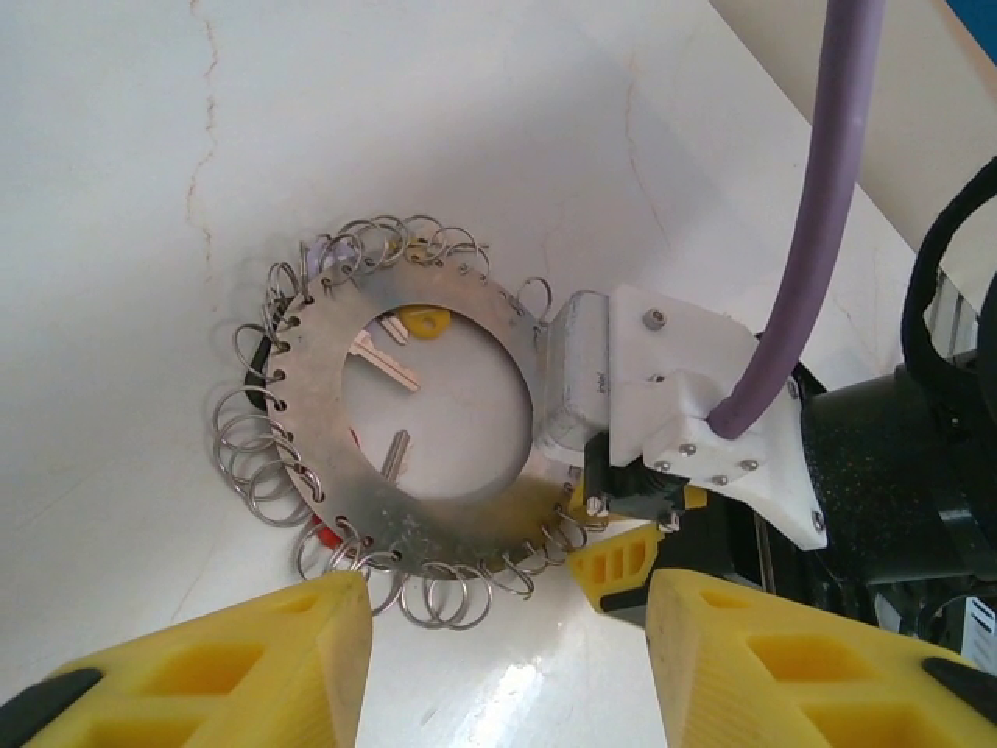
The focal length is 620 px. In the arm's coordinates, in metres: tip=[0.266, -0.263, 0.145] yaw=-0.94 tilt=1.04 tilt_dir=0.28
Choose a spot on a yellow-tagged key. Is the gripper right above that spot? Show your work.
Yellow-tagged key: at (427, 323)
Spot straight below the gripper: (301, 654)
Error right in the image ≈ 0.034 m
Error up in the image ≈ 0.133 m
Image right, in the arm's axes = (cos(yaw), sin(yaw)) = (cos(-0.94), sin(-0.94)) = (0.590, -0.808)
Image up, in the arm's axes = (-sin(yaw), cos(yaw)) = (0.808, 0.590)
Move = error right · image right + error up · image up = 0.034 · (0.590, -0.808) + 0.133 · (0.808, 0.590) = (0.128, 0.051) m
New position = tip + move = (0.266, -0.263) + (0.128, 0.051) = (0.394, -0.212) m
Length of the move = √(0.128² + 0.051²) = 0.138 m
Lined up (within 0.02 m)? 0.138 ≥ 0.02, so no
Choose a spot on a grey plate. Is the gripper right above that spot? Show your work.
Grey plate: at (472, 529)
Spot straight below the gripper: (301, 654)
Error right in the image ≈ 0.059 m
Error up in the image ≈ 0.046 m
Image right, in the arm's axes = (cos(yaw), sin(yaw)) = (cos(-0.94), sin(-0.94)) = (0.590, -0.808)
Image up, in the arm's axes = (-sin(yaw), cos(yaw)) = (0.808, 0.590)
Move = error right · image right + error up · image up = 0.059 · (0.590, -0.808) + 0.046 · (0.808, 0.590) = (0.072, -0.021) m
New position = tip + move = (0.266, -0.263) + (0.072, -0.021) = (0.338, -0.284) m
Length of the move = √(0.072² + (-0.021)²) = 0.075 m
Lined up (within 0.02 m)? 0.075 ≥ 0.02, so no
